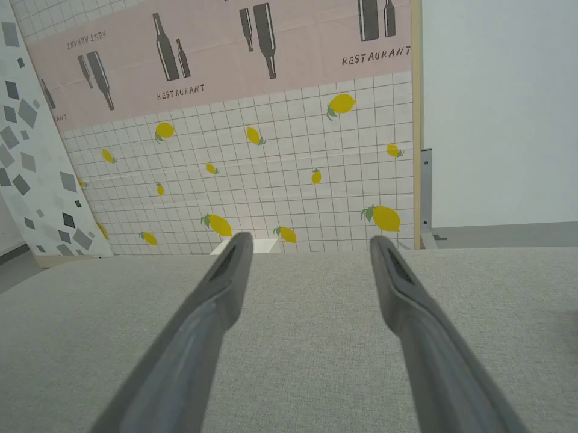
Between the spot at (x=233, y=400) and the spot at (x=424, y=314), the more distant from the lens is the spot at (x=233, y=400).
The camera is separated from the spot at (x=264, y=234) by 42.3 inches.
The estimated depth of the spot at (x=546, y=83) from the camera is 31.5 inches.
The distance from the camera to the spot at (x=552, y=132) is 33.1 inches.
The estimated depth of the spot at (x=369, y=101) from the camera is 31.5 inches.
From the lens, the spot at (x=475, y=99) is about 34.1 inches away.
